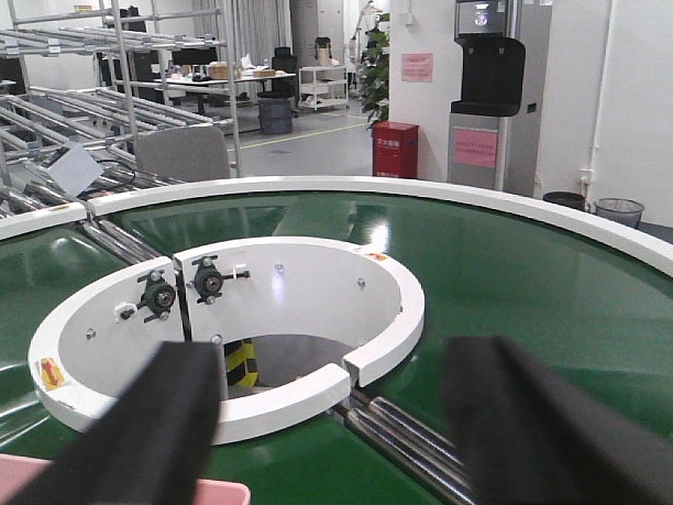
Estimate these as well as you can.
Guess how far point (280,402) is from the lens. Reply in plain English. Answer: From the viewpoint of this photo, point (280,402) is 67.6cm away.
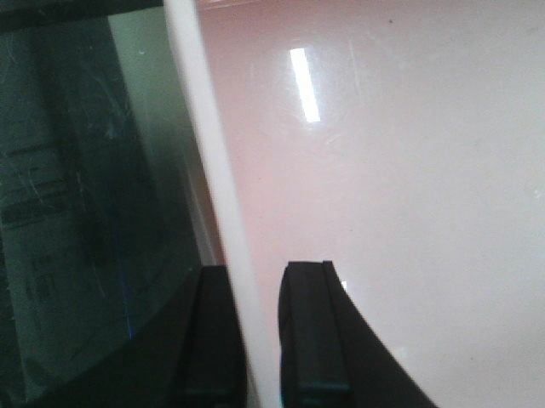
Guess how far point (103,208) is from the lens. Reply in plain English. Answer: From the viewpoint of this photo, point (103,208) is 23.9cm away.
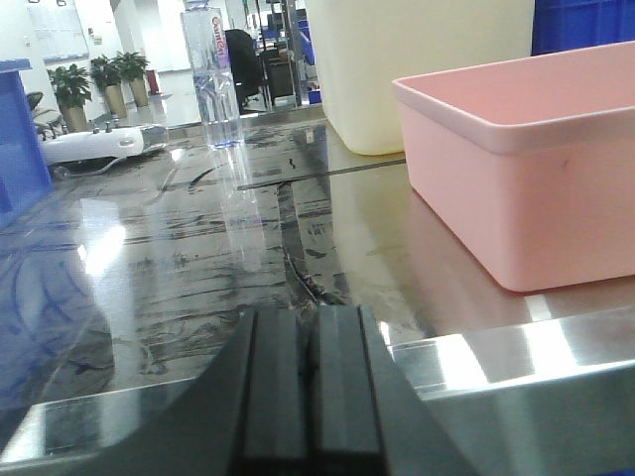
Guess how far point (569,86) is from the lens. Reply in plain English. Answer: From the viewpoint of this photo, point (569,86) is 45.6cm away.
